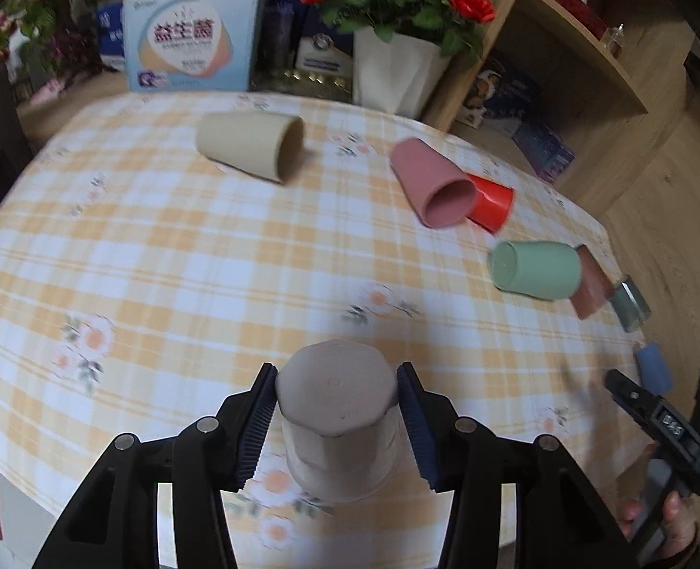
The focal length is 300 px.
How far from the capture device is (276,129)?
0.238 m

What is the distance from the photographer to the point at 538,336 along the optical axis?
0.288 meters

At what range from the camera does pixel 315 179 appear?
0.312 m

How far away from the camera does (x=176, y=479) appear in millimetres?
48

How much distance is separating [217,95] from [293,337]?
42.8 centimetres

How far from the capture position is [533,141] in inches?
24.49

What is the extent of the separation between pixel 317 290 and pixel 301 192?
118 millimetres

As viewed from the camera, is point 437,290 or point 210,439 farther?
point 437,290

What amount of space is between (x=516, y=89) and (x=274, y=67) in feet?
2.034

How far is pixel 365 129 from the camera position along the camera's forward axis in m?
0.404

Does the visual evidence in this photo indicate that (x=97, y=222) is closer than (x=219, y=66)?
Yes

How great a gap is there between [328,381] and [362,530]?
0.145m

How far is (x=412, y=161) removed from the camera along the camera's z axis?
0.305m

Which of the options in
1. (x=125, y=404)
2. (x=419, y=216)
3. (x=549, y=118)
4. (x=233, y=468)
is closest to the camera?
(x=233, y=468)

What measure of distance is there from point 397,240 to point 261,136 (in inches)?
6.61

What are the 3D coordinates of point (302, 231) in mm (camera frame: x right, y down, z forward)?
(-43, -49, 269)

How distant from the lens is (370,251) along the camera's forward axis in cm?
27.8

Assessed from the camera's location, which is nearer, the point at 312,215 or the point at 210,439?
the point at 210,439

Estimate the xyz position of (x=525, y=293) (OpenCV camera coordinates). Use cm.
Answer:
(19.7, 0.9, 29.0)

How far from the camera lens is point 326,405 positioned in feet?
0.308

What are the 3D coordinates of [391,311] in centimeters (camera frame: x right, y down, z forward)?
(3.5, 2.3, 25.0)

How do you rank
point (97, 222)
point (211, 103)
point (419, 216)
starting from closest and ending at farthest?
point (97, 222) → point (419, 216) → point (211, 103)

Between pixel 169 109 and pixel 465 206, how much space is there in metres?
0.450
